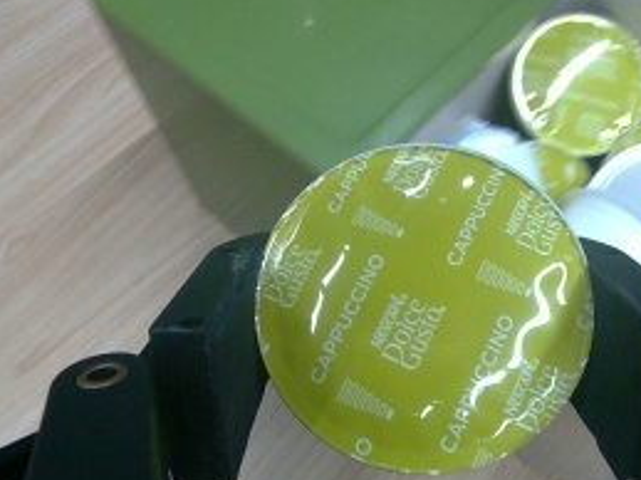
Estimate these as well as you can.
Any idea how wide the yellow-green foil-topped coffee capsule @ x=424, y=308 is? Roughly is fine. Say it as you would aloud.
Two inches
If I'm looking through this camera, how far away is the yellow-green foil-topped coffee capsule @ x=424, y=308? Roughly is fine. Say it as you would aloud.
Three inches
